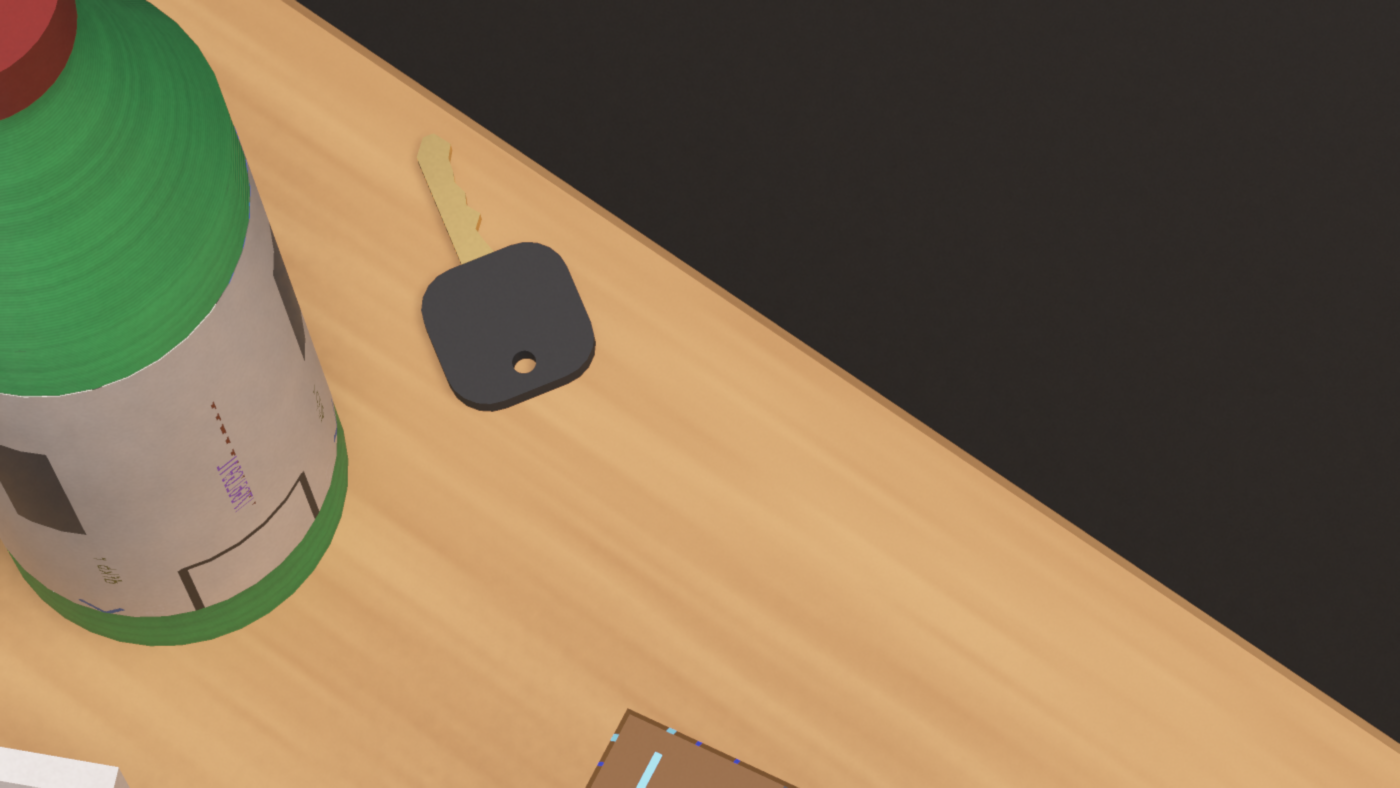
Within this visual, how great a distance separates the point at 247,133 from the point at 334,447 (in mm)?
69

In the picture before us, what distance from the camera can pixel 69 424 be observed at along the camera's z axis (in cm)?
80.1

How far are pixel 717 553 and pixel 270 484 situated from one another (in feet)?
0.264

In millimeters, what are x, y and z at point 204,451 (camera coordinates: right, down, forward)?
(-75, 9, 828)

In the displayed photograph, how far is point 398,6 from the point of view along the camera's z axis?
1.551m

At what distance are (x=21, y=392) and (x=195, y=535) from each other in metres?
0.070

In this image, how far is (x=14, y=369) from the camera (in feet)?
2.563

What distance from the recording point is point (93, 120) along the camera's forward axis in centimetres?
75.4

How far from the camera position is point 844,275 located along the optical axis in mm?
1487

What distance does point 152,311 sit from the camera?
77.8cm

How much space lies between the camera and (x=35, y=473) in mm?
822

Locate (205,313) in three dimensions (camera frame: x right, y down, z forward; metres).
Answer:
(-0.072, -0.012, 0.793)

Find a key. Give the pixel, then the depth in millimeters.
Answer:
(499,306), 909 millimeters

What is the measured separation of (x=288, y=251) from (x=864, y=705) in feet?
0.415

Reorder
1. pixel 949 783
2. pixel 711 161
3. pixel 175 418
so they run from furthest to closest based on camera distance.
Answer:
1. pixel 711 161
2. pixel 949 783
3. pixel 175 418

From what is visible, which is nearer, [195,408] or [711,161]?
[195,408]

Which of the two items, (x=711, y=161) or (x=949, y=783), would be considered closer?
(x=949, y=783)

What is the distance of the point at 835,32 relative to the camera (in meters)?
1.334
